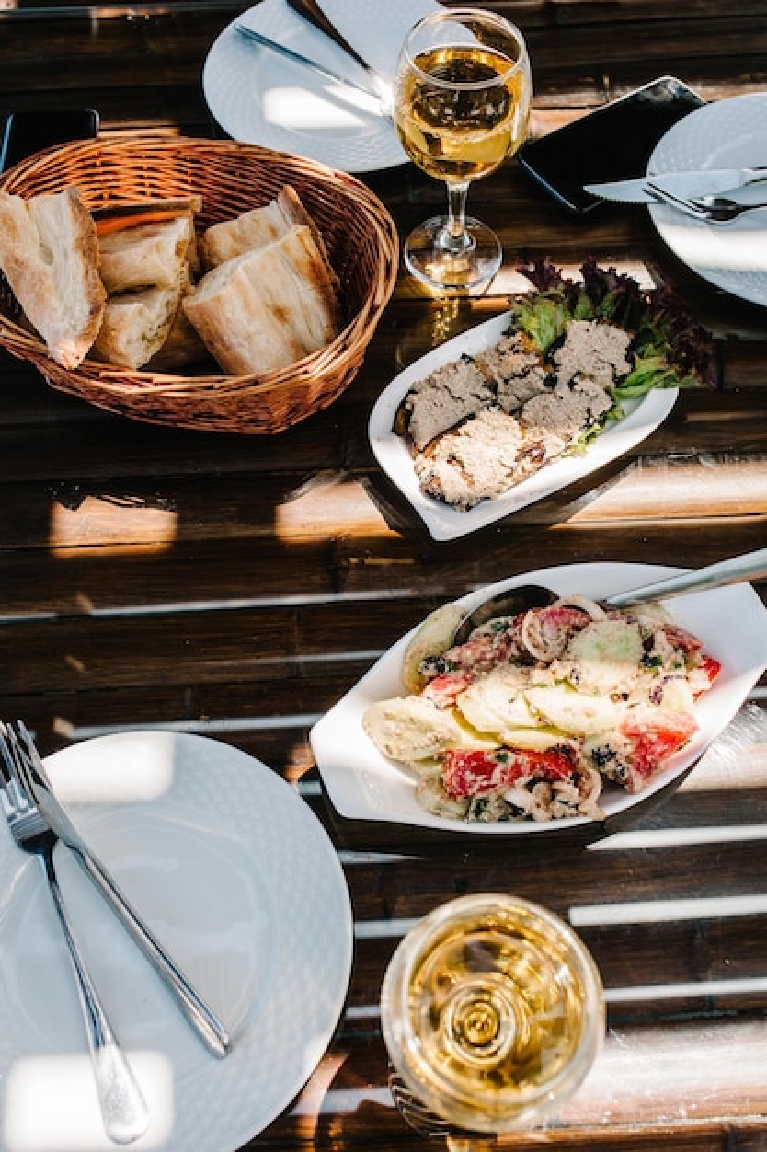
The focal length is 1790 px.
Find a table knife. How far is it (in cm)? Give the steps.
Pixel: (127, 911)
Edges: (21, 724), (223, 1055)
Size in pixels = sqrt((223 - 21)^2 + (1055 - 724)^2) = 388 px
Physical size ≈ 18.2 cm
Depth = focal length * physical size / size in pixels = 1790 * 18.2 / 388 = 84.0 cm
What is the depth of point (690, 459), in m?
1.032
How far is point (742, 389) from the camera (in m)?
1.056
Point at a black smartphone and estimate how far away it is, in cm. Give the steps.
Pixel: (607, 142)
Edges: (539, 183), (692, 91)
Size in pixels = sqrt((692 - 539)^2 + (183 - 91)^2) = 179 px
Physical size ≈ 11.4 cm
Depth = focal length * physical size / size in pixels = 1790 * 11.4 / 179 = 114.0 cm
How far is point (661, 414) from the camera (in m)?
1.006
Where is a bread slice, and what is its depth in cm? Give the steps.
Pixel: (267, 306)
Edges: (205, 343), (330, 267)
Size in pixels = sqrt((330 - 205)^2 + (343 - 267)^2) = 146 px
Physical size ≈ 8.3 cm
Depth = focal length * physical size / size in pixels = 1790 * 8.3 / 146 = 101.8 cm
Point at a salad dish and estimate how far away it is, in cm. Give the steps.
Pixel: (543, 709)
Edges: (374, 742), (716, 672)
Size in pixels = sqrt((716 - 374)^2 + (742 - 672)^2) = 349 px
Physical size ≈ 17.2 cm
Depth = focal length * physical size / size in pixels = 1790 * 17.2 / 349 = 88.2 cm
